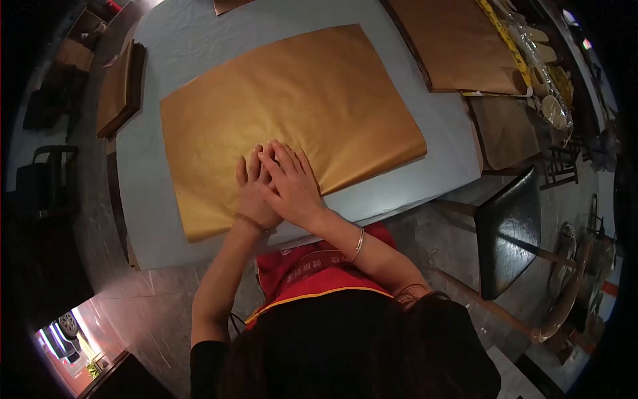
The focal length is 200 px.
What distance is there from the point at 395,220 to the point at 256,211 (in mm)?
751

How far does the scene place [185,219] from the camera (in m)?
0.341

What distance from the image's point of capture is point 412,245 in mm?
914

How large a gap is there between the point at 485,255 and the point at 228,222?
2.380ft

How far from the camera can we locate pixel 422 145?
33.0cm

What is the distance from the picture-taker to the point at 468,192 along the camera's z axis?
885 mm

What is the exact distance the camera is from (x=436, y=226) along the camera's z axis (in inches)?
34.33

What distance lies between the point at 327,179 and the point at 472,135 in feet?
1.201

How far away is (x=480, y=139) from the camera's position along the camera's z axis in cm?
36.3

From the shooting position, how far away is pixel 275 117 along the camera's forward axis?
35.3cm

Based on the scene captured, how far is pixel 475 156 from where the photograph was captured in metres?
0.370

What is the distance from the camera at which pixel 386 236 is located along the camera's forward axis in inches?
18.22

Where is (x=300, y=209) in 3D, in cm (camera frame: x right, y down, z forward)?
(-2.8, 1.4, 31.1)

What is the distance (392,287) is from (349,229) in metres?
0.119

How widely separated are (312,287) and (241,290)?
0.838 m

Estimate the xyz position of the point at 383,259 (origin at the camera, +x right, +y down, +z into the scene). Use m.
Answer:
(0.099, 0.091, 0.293)

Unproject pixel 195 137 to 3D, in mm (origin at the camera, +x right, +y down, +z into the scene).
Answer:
(-253, -129, 349)
